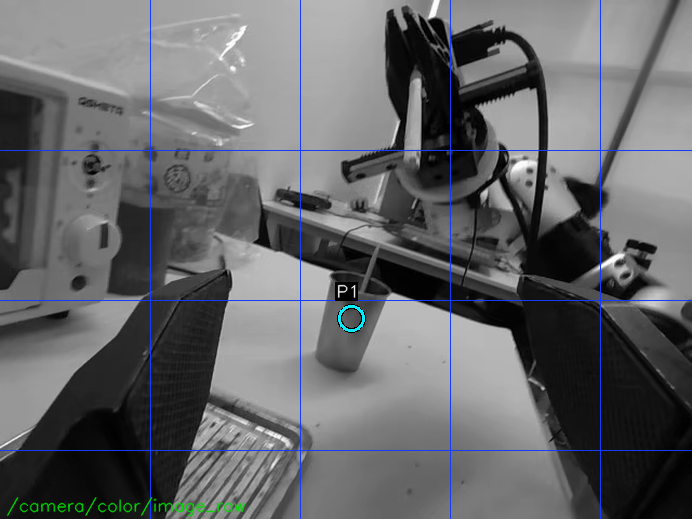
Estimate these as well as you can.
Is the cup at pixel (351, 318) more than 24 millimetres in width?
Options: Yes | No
Yes
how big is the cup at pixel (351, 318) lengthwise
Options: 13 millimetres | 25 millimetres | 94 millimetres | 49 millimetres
94 millimetres
